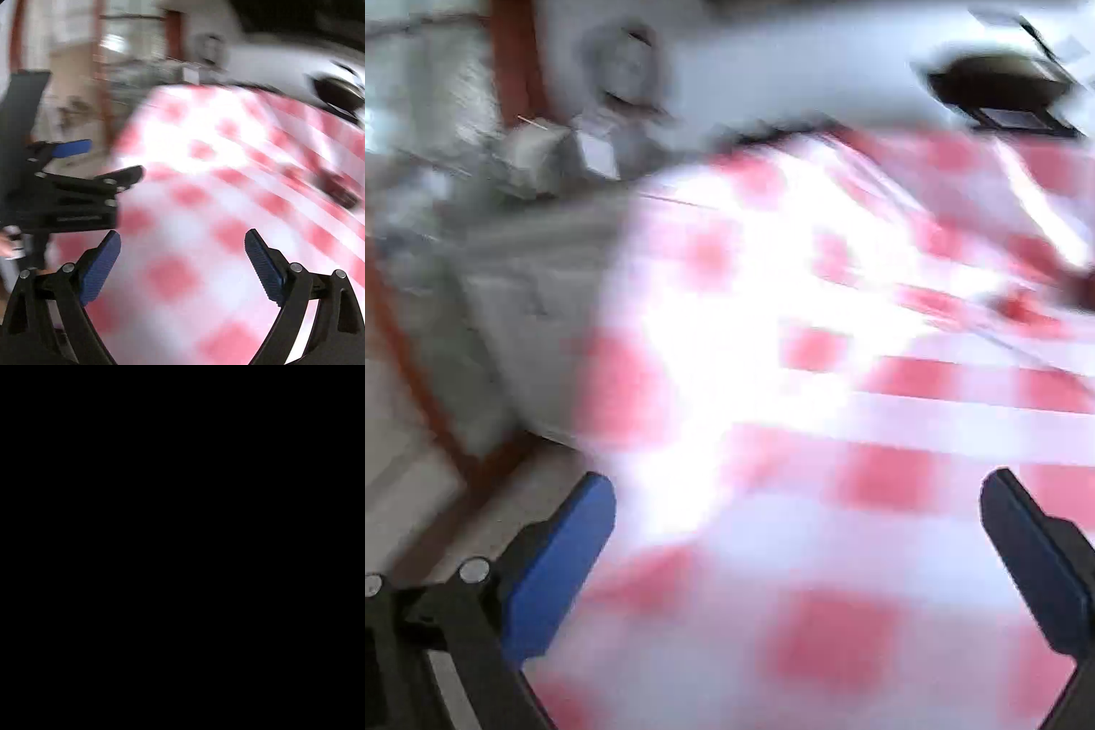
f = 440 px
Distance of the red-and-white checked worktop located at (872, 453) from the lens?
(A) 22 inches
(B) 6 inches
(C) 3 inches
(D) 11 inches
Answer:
(D) 11 inches
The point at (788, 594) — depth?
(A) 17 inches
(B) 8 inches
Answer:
(B) 8 inches
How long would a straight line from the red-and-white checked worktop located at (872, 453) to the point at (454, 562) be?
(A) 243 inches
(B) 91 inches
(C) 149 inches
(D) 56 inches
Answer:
(D) 56 inches
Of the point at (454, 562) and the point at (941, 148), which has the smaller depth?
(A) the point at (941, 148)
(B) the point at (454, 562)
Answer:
(A) the point at (941, 148)
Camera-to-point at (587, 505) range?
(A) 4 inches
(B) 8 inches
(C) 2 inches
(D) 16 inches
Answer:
(A) 4 inches
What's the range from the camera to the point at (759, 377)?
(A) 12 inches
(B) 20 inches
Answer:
(A) 12 inches
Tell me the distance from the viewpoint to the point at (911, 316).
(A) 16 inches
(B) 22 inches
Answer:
(A) 16 inches
